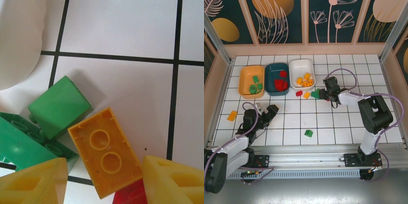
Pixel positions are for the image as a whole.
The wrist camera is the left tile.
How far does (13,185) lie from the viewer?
0.065m

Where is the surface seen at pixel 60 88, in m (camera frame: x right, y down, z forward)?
(-0.031, -0.010, 0.125)

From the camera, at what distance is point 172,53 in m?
0.134

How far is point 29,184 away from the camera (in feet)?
0.233

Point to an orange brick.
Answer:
[104,157]

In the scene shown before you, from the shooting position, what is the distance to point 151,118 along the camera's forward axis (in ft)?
0.417

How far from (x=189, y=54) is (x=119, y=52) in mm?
55

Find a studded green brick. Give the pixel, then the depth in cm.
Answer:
(15,140), 10.5 cm

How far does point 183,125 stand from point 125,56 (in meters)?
0.069

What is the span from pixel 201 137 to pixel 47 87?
12.6 centimetres

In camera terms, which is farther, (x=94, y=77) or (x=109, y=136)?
(x=94, y=77)

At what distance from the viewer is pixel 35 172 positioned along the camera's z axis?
7.2cm

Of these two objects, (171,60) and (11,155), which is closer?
(11,155)

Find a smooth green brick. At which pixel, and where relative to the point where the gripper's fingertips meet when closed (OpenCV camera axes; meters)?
(60, 106), offset (-0.032, -0.032, 0.029)

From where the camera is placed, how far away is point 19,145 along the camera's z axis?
10.5cm

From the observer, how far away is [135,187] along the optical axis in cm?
10.6

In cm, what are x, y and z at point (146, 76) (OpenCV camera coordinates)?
(3.5, -2.0, 13.3)

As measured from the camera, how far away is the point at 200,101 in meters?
0.125

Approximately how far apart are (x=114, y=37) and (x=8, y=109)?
0.361 feet
